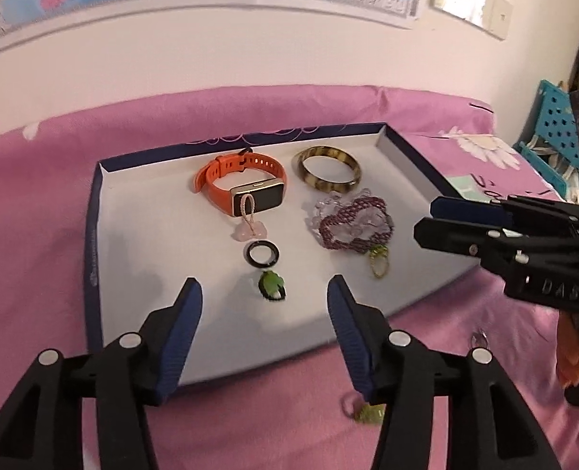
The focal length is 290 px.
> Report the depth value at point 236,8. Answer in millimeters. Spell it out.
Two hundred twenty-five millimetres
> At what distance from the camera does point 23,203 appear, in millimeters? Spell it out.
One hundred ninety-four millimetres
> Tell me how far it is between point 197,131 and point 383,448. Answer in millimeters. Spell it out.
Three hundred eight millimetres
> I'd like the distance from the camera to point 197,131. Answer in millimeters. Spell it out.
Two hundred eighty-six millimetres
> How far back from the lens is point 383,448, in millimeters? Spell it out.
Forty-six millimetres
